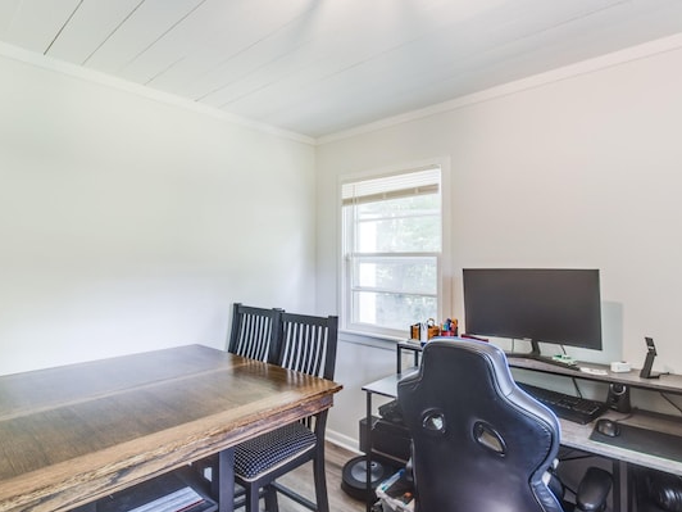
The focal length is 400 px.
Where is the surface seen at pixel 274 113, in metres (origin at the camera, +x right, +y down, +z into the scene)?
(-0.47, -1.00, 2.80)

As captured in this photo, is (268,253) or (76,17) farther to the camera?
(268,253)

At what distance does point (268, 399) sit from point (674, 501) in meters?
1.59

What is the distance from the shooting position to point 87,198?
6.92 feet

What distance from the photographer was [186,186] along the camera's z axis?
2546 mm

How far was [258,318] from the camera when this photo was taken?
8.25 feet

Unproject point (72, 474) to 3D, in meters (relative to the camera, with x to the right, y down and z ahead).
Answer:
(-0.71, 0.57, 1.03)

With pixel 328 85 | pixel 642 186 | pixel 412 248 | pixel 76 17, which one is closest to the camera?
pixel 76 17

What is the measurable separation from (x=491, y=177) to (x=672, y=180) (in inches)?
32.5

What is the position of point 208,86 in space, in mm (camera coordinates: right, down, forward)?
(-785, -997, 2333)

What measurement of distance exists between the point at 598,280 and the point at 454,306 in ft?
2.76

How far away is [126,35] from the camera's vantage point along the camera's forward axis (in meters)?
1.78

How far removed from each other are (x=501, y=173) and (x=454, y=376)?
1518 mm

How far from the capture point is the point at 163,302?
2.42 meters

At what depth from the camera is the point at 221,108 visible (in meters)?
2.69

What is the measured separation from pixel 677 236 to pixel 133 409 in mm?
2418

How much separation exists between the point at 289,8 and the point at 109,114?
1253mm

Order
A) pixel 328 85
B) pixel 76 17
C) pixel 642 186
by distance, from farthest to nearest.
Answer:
pixel 328 85
pixel 642 186
pixel 76 17

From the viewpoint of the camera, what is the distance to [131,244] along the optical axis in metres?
2.28

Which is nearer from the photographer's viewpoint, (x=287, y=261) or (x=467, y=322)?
(x=467, y=322)

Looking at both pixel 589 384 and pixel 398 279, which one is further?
pixel 398 279

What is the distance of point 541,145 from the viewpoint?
228 centimetres

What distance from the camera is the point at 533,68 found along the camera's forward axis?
2.19 meters
